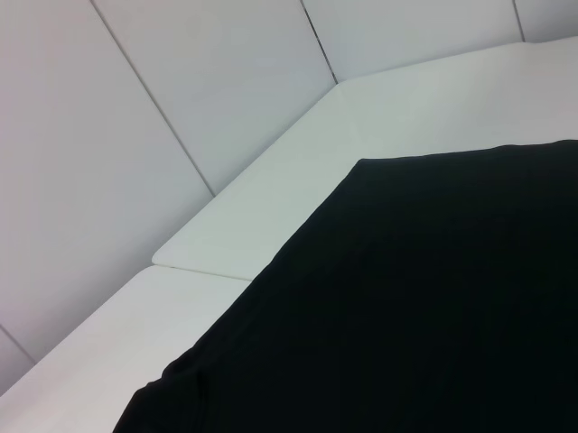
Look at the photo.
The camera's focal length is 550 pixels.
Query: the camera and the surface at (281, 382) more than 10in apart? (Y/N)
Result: Y
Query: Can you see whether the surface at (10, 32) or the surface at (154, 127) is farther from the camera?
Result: surface at (154, 127)
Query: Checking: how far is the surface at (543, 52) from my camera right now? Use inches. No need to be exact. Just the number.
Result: 32
